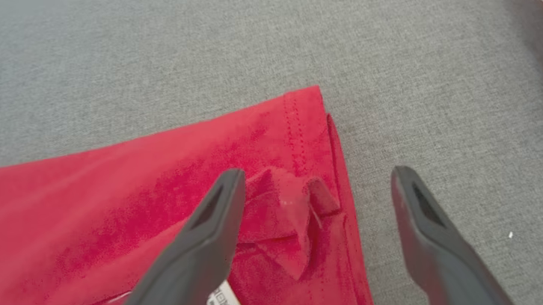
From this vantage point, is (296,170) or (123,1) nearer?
(296,170)

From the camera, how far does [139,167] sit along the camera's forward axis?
0.198 metres

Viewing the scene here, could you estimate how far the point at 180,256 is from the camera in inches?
3.27

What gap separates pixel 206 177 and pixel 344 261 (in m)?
0.076

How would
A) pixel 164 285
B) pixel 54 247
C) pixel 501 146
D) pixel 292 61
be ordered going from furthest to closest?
pixel 292 61 → pixel 54 247 → pixel 501 146 → pixel 164 285

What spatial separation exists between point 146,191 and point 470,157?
0.153 metres

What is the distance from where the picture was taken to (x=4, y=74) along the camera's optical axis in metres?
0.283

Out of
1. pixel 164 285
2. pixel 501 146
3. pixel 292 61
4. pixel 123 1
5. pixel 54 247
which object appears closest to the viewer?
pixel 164 285

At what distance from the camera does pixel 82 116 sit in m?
0.232

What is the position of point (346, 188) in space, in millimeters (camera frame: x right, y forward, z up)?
(35, 166, -17)

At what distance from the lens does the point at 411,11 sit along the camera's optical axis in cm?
21.3

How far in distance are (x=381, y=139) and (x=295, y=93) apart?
0.161ft

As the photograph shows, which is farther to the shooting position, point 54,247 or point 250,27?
point 250,27

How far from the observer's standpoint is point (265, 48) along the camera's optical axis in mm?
225

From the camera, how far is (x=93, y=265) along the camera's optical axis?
0.593 ft

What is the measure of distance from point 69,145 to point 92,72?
0.056 m

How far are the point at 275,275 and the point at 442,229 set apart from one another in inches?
3.66

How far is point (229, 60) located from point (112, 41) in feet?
0.309

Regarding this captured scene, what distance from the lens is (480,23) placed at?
19.5cm

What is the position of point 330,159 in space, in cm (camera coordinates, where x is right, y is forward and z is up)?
(2.8, 17.1, -0.3)

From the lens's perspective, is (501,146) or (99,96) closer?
(501,146)

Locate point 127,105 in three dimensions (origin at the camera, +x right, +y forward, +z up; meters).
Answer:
(-0.081, 0.228, 0.027)

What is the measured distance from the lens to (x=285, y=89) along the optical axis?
203 millimetres
